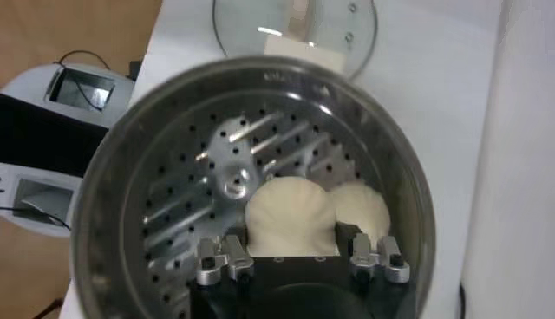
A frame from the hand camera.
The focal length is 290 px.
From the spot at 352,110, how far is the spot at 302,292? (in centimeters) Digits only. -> 19.2
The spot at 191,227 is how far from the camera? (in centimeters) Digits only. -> 29.5
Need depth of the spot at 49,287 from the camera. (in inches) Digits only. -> 42.9
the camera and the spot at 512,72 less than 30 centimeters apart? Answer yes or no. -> no
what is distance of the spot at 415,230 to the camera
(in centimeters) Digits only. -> 26.3
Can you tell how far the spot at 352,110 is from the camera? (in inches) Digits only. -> 10.9
